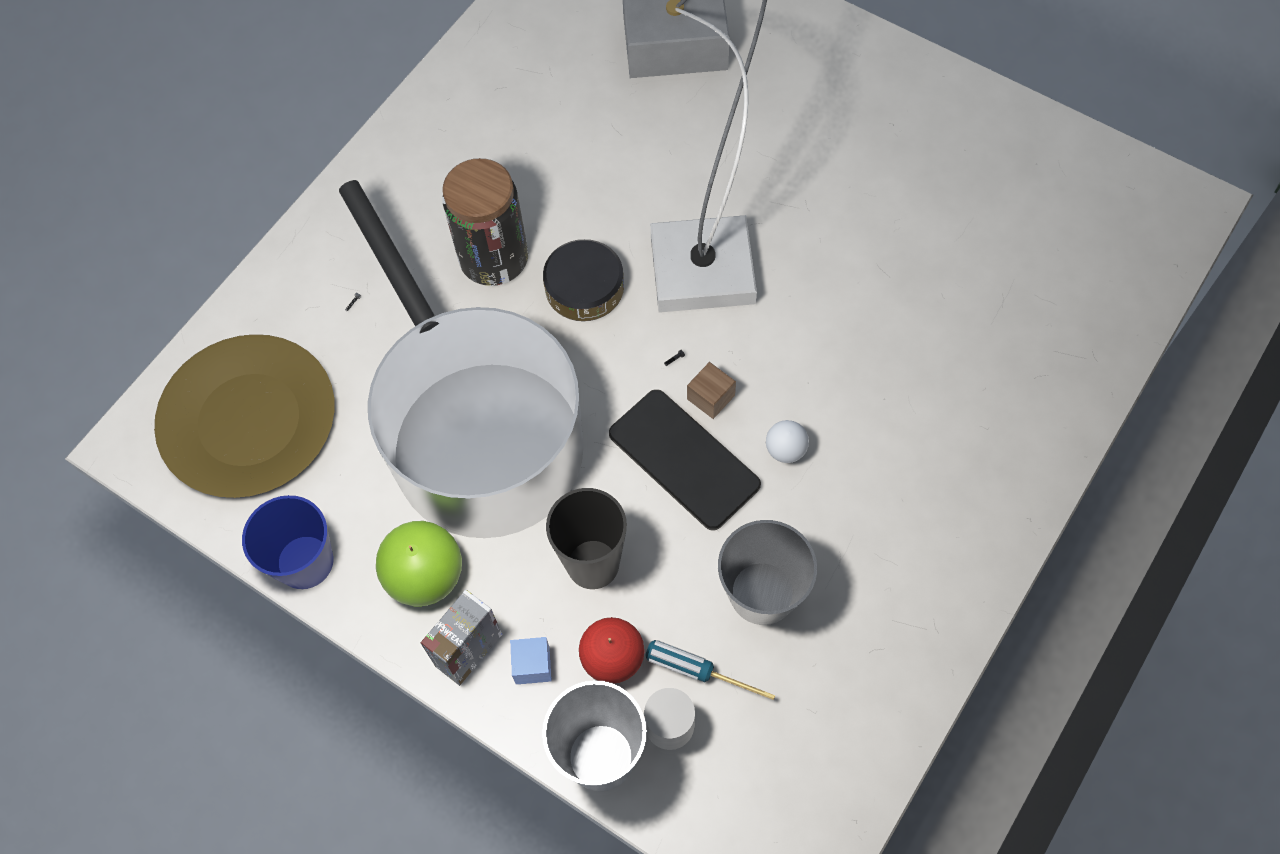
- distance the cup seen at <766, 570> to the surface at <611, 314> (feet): 1.1
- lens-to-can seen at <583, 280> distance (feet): 4.7
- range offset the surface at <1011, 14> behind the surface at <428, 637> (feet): 4.7
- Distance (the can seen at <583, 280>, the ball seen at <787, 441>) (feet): 0.9
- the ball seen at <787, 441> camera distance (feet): 4.4
